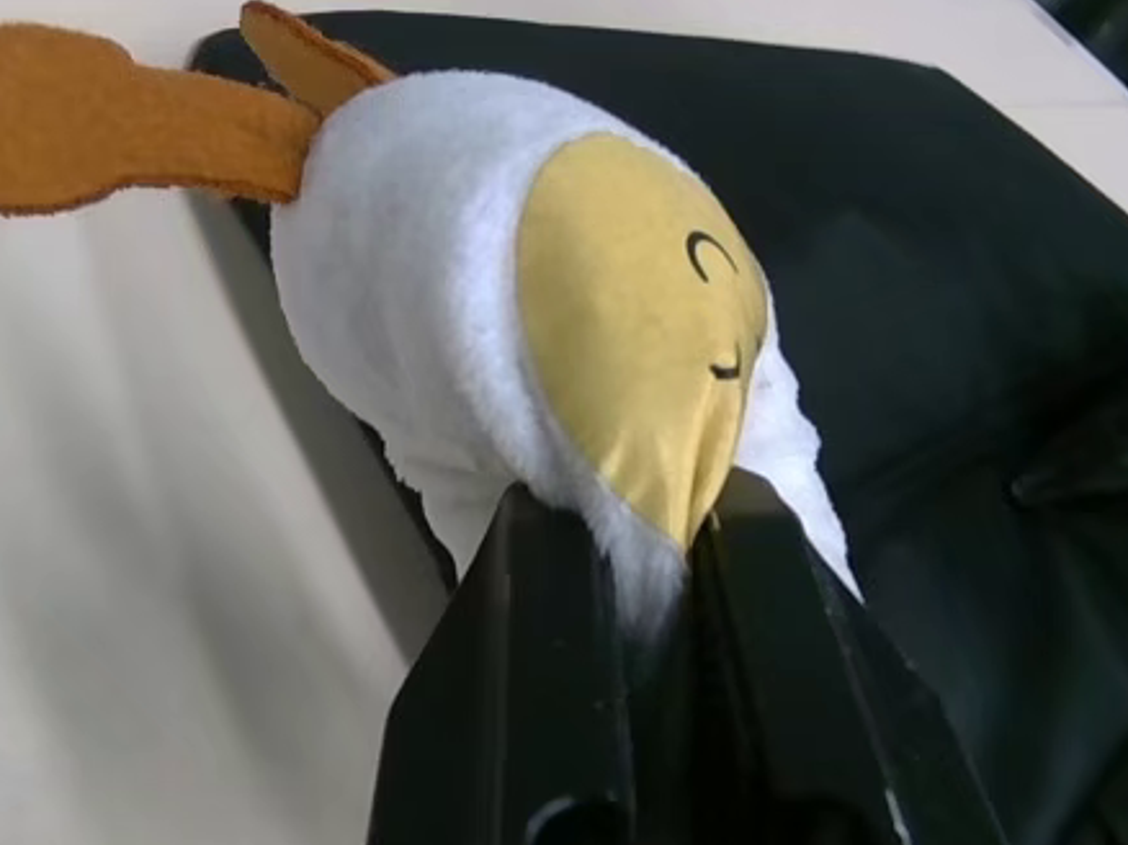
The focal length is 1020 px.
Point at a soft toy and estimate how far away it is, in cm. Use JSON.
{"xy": [513, 284], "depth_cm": 7.9}
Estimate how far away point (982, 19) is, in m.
0.690
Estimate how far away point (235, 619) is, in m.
0.195
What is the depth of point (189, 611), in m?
0.192
